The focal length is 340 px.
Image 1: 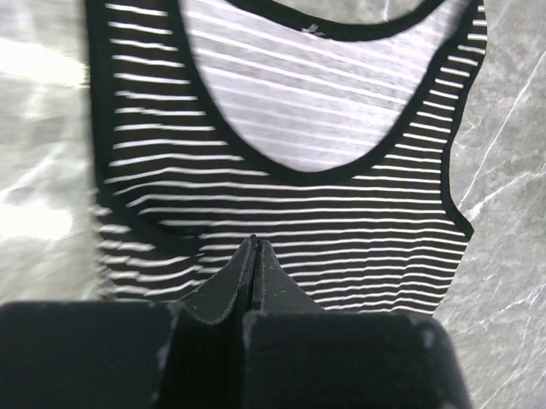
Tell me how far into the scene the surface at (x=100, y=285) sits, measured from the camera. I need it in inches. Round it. 9 inches
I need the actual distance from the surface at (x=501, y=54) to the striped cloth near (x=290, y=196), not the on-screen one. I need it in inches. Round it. 9 inches
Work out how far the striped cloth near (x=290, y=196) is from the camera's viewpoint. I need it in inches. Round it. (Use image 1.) 10 inches
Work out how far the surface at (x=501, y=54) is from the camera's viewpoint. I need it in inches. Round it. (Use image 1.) 12 inches
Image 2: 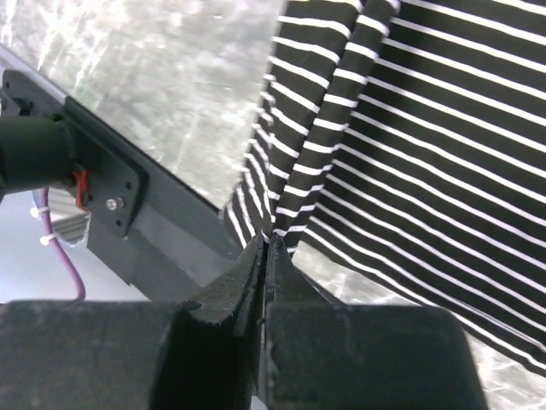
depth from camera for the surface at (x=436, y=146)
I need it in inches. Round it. 7 inches
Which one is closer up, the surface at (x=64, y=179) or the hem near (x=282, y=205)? The hem near (x=282, y=205)
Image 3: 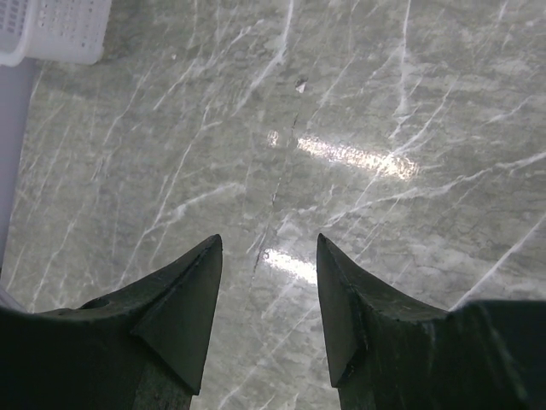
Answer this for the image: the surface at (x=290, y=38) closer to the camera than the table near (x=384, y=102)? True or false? False
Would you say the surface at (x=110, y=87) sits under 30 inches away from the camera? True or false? True
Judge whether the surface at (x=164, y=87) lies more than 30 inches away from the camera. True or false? False
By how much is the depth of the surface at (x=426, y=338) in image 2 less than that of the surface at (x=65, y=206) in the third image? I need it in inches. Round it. 18 inches
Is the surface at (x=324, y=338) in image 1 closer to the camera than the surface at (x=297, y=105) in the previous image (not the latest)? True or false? True
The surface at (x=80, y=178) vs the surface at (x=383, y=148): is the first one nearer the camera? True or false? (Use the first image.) True
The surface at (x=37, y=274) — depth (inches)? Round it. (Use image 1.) 8 inches
